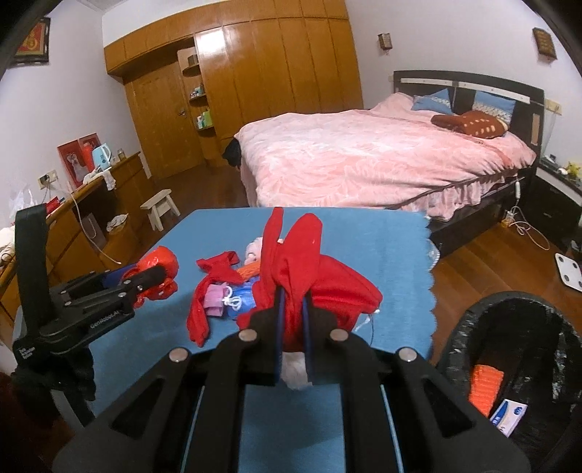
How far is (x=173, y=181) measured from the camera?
289.4 cm

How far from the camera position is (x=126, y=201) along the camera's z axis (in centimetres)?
147.5

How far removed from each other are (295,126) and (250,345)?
1460 millimetres

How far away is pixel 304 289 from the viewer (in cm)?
11.6

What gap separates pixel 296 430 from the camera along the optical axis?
6.23 inches

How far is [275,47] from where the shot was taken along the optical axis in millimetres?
2156

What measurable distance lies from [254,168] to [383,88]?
277.3 centimetres

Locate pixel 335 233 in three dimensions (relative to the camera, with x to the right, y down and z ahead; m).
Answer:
(0.079, -0.009, 0.399)

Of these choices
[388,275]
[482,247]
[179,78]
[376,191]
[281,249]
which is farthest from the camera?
[179,78]

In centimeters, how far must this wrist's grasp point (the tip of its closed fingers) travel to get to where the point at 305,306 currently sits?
2.8

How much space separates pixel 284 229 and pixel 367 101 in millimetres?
3341

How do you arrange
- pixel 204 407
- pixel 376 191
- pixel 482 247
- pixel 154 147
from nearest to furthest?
pixel 204 407 < pixel 376 191 < pixel 482 247 < pixel 154 147

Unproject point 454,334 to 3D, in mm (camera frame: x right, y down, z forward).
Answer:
(178, 104, 179)

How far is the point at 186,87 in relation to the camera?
230.9 cm

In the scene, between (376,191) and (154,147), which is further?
(154,147)

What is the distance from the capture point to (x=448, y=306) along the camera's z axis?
710 mm

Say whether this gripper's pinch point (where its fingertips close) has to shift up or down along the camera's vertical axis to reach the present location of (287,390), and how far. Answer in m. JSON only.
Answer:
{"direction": "down", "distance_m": 0.124}

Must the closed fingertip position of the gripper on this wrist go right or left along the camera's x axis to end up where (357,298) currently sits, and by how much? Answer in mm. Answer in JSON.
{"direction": "right", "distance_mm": 36}

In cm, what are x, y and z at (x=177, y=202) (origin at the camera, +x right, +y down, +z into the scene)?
(-122.1, -38.4, 212.8)

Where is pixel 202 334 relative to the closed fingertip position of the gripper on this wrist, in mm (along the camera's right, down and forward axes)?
(-115, 83, 117)

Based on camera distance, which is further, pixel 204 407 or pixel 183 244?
pixel 183 244

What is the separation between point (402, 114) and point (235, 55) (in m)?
2.194

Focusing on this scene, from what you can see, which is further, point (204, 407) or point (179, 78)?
point (179, 78)

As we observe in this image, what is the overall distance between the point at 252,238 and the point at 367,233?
0.218m

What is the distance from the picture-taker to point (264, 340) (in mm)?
79

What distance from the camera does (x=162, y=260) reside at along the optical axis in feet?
0.638

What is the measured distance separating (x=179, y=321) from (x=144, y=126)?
12.120 feet
